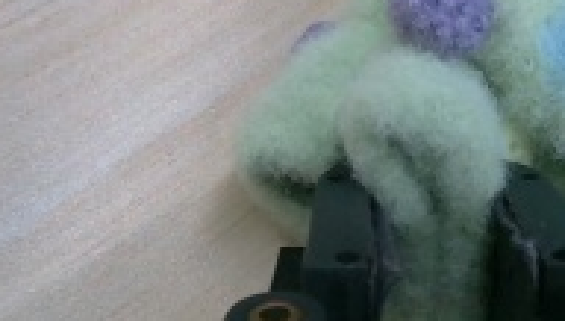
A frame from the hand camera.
Judging from the image, how far is the surface at <57, 260> from the surface at <351, 278>? -> About 0.055 metres
For this image, determine the depth of the surface at <57, 260>. -> About 0.105 metres
Checking: how far is the surface at <351, 278> from my camera right now? -> About 0.069 metres
If I'm looking through this camera, how far away is the surface at <484, 313>? -> About 0.088 metres
Please tell me the depth of the surface at <539, 72> as seen from the camera. -> About 0.085 metres
